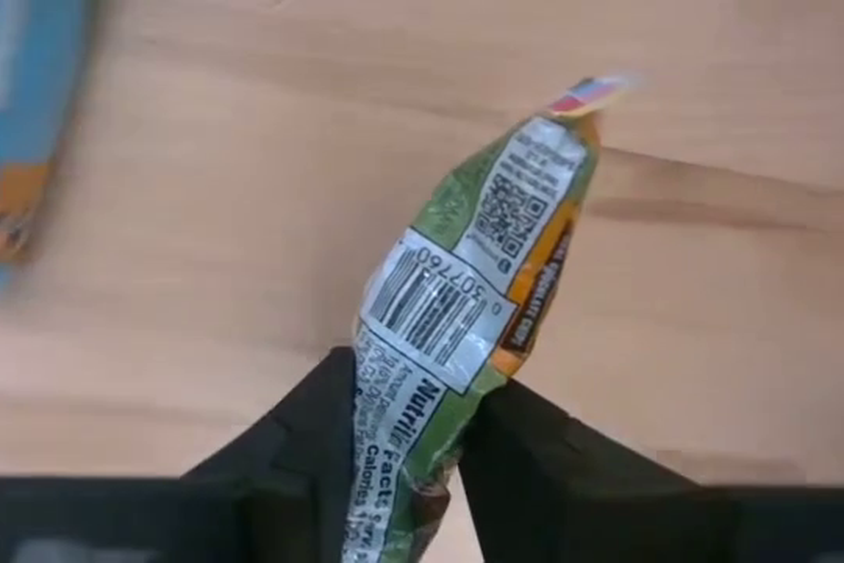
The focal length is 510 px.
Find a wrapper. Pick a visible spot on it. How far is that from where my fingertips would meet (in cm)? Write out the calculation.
Where the fingertips would meet: at (404, 364), depth ≈ 10.9 cm
Wrapper: at (461, 286), depth ≈ 7.6 cm
Forward = object depth - fingertip depth = 7.6 - 10.9 = -3.3 cm
Right of the fingertips ≈ 0.5 cm
Down from the fingertips ≈ -1.7 cm
Straight-line distance = sqrt(forward^2 + right^2 + down^2) = sqrt((-3.3)^2 + 0.5^2 + (-1.7)^2) = 3.7 cm
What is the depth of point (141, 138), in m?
0.122
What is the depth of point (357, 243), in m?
0.134
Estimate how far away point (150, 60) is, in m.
0.115
